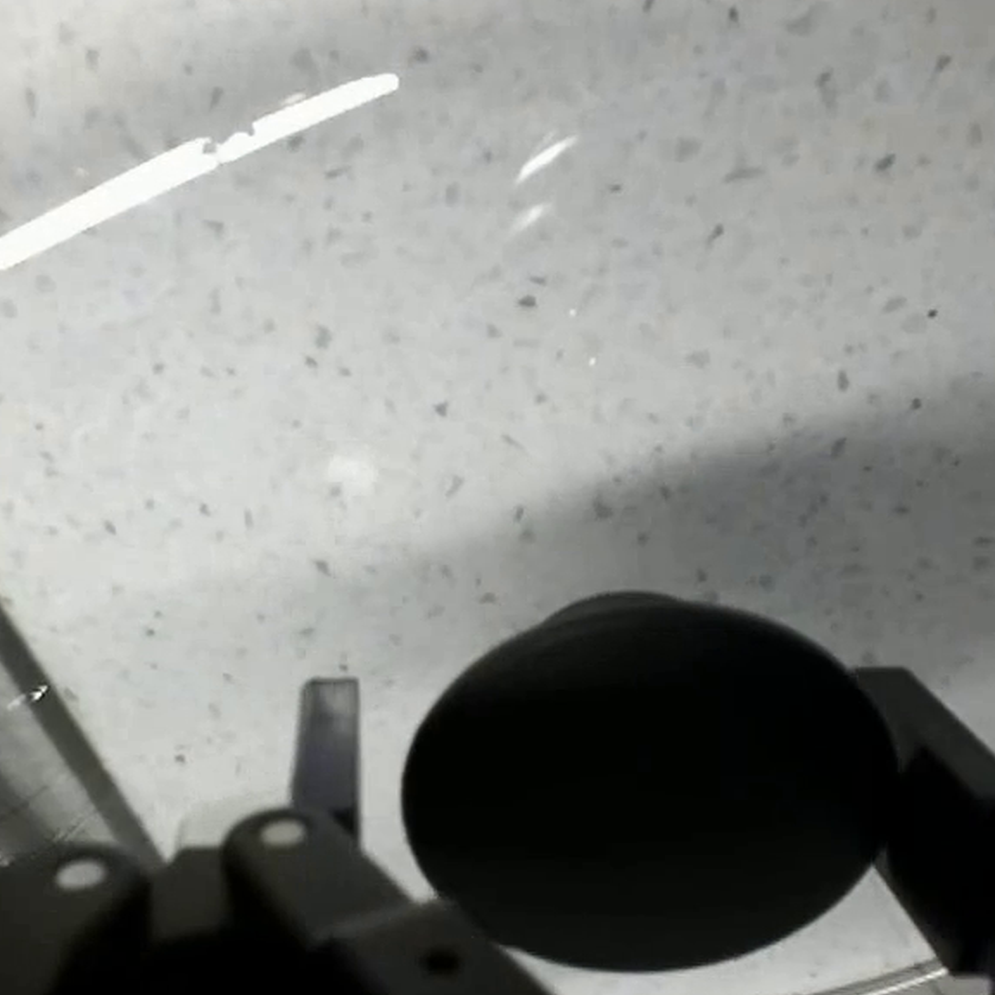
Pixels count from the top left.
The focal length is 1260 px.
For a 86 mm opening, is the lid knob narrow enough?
Yes
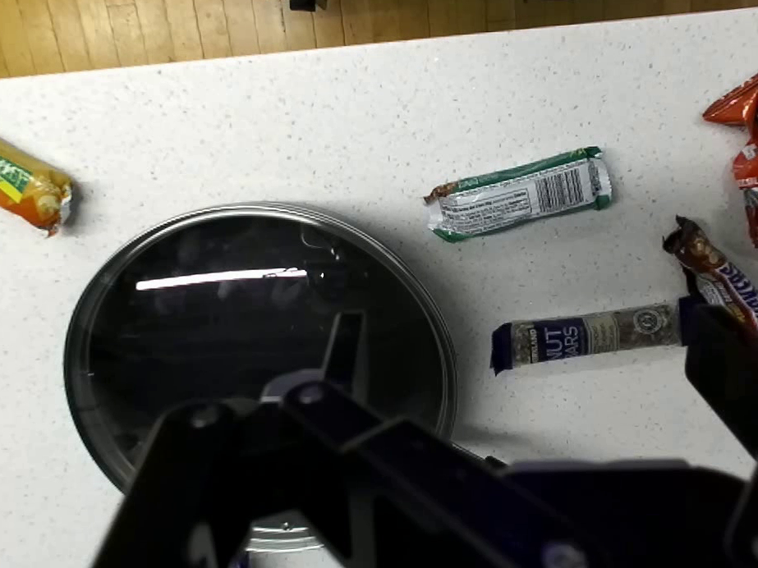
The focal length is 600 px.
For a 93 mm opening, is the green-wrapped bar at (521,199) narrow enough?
Yes
